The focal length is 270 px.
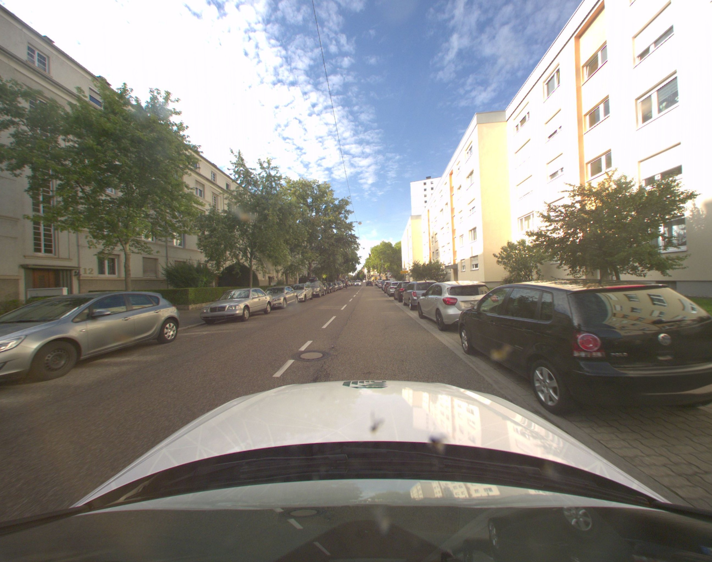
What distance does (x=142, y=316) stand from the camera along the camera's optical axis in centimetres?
660

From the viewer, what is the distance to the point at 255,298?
41.1 ft

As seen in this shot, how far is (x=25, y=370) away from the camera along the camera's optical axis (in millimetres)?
4298

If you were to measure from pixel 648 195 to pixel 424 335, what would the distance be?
8.28m

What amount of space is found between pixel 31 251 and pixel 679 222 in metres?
31.5

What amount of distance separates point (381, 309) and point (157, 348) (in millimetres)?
10072

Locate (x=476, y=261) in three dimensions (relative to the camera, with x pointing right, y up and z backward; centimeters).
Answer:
(1145, 178, -2647)

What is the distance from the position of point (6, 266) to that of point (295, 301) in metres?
14.7

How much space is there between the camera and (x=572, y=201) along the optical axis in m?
10.5

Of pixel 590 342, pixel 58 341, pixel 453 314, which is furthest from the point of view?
pixel 453 314

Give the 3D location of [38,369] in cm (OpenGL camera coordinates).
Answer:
(-542, -149, -448)

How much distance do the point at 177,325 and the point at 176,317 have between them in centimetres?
28

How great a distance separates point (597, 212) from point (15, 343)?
15569 millimetres

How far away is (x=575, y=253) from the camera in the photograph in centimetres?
1007

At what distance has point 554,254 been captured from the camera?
10118 mm

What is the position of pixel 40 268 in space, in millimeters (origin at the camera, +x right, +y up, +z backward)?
(-18586, 639, -15451)

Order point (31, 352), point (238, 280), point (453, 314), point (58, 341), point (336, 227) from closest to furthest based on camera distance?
point (31, 352), point (58, 341), point (453, 314), point (238, 280), point (336, 227)

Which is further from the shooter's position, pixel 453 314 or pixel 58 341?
pixel 453 314

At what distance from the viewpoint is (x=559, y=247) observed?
1005 centimetres

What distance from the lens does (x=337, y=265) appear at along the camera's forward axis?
6593 cm

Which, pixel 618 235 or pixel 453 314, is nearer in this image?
pixel 453 314

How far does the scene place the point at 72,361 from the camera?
4.93m

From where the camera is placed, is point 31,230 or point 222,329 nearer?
point 222,329
